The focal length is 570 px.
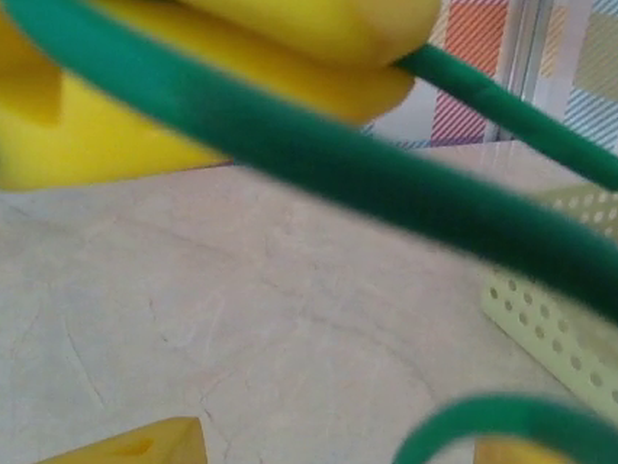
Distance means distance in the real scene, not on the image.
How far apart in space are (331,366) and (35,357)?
0.17 m

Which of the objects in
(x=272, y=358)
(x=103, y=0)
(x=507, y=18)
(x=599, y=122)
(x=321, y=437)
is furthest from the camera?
(x=507, y=18)

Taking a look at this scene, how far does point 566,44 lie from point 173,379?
0.61 metres

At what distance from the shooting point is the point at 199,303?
1.281 ft

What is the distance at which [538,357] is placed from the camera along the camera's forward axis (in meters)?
0.34

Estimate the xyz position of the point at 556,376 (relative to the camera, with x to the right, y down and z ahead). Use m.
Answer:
(0.146, 0.085, 0.330)

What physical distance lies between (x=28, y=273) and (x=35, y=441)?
0.539 ft

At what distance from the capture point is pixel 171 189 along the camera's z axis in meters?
0.55

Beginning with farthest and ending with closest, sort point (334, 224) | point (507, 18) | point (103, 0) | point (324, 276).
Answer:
point (507, 18) > point (334, 224) > point (324, 276) > point (103, 0)

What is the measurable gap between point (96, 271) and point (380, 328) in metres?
0.21

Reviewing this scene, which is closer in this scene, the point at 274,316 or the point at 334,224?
the point at 274,316

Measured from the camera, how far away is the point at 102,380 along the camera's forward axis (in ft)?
1.06

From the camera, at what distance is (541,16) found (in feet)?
2.31

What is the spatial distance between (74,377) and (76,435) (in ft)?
0.14

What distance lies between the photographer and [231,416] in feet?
0.99

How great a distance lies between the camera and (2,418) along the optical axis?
295mm

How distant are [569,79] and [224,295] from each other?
52.5cm

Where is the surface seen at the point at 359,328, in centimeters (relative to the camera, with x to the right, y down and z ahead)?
(3.3, 6.3, 37.1)

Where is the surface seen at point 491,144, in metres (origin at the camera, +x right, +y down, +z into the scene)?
(0.232, -0.112, 0.716)

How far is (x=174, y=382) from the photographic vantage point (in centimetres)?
32.3

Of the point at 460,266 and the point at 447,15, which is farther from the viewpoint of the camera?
the point at 447,15

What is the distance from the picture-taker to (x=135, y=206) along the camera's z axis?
1.696 ft

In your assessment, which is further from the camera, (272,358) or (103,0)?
(272,358)
